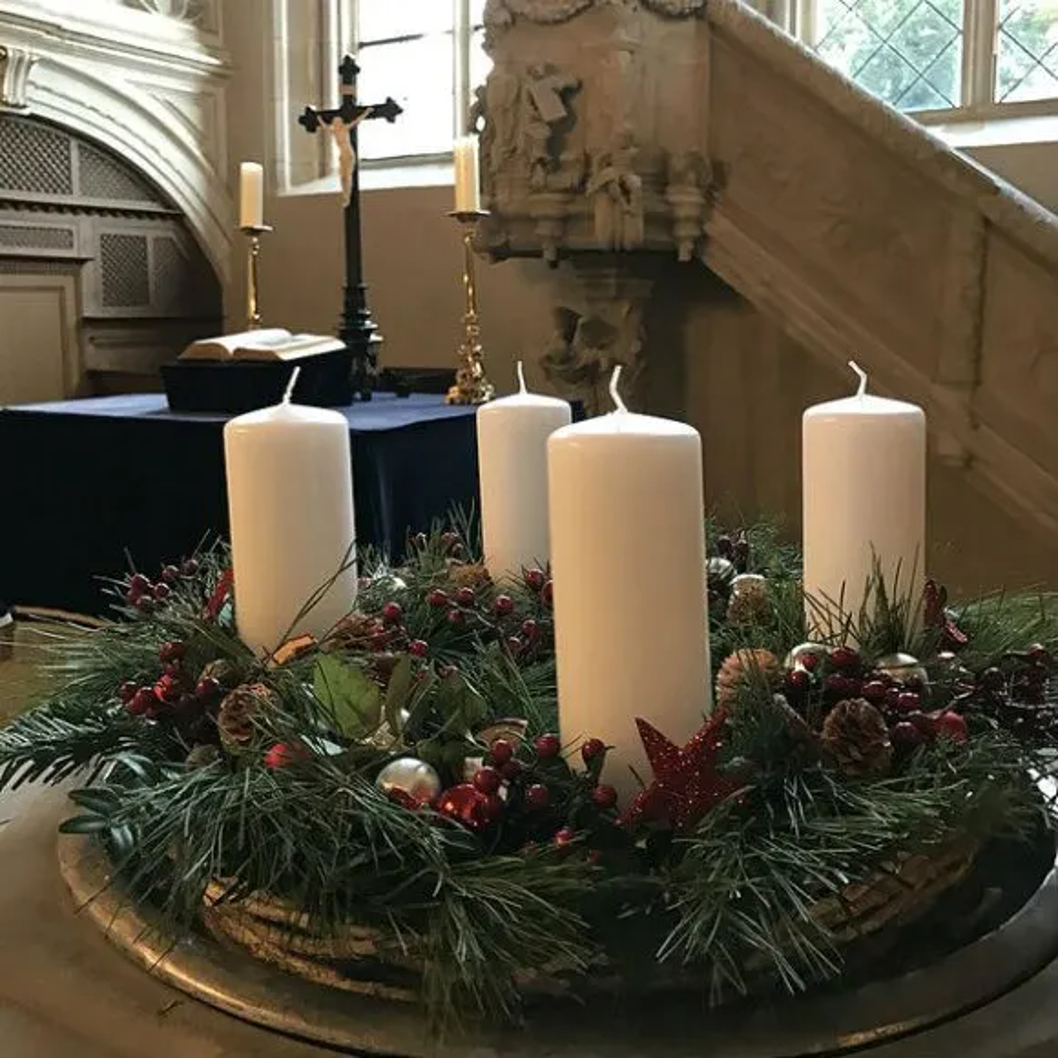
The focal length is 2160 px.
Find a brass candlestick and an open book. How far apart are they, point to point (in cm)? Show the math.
Brass candlestick: pixel (471, 342), depth ≈ 488.7 cm
Open book: pixel (261, 345), depth ≈ 454.7 cm
Offset in the image plane ≈ 43.4 cm
Depth offset = 488.7 − 454.7 = 34.0 cm
Total distance = √(offset in the image plane² + depth offset²) = √(43.4² + 34.0²) = 55.1 cm
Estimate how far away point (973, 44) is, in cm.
638.3
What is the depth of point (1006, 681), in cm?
254.0
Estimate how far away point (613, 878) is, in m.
2.342
